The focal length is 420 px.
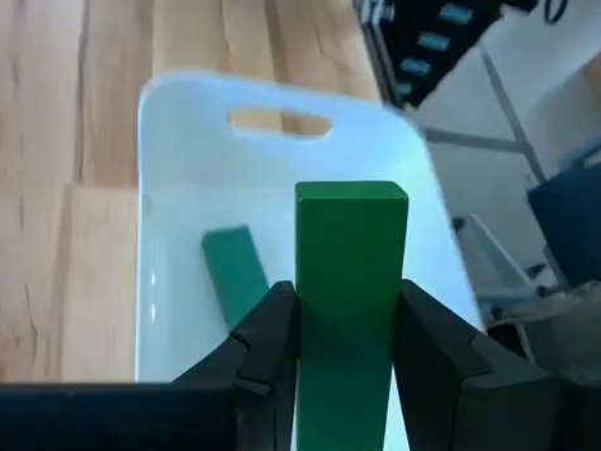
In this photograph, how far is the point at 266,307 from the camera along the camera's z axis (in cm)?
8.8

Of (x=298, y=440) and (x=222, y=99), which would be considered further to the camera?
(x=222, y=99)

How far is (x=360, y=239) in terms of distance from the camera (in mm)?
88

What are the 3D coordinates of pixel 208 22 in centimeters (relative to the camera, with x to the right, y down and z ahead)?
(-7.1, -15.7, 32.3)

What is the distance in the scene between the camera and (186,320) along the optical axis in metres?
0.216

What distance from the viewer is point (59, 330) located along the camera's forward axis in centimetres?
19.2

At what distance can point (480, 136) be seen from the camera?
6.778ft

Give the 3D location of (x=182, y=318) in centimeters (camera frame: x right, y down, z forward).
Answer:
(-6.1, 4.8, 21.5)

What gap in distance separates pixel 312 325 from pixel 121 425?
6.0 cm

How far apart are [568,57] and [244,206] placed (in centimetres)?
350.1

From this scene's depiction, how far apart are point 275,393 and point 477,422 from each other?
29 mm

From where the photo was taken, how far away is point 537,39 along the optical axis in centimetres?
286.5

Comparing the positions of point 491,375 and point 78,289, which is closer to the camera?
point 491,375

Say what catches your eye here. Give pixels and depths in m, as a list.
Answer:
- green block [351,318]: 0.092 m

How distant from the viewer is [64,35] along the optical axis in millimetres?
268

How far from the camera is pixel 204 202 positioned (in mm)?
249

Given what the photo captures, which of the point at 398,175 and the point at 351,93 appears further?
the point at 351,93

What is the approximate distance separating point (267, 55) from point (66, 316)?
23.7 cm
